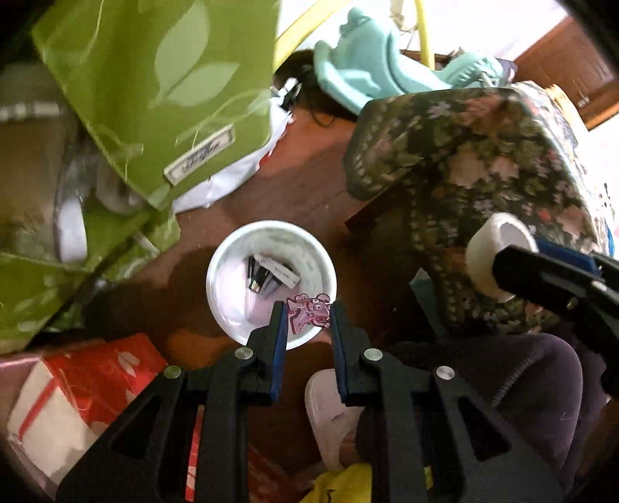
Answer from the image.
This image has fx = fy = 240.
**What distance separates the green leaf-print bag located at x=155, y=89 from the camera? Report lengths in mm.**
77 mm

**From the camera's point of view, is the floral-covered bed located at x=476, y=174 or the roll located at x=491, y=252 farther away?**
The floral-covered bed

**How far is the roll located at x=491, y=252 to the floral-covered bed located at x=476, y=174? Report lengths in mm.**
204 mm

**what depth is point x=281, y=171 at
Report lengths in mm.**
570 mm

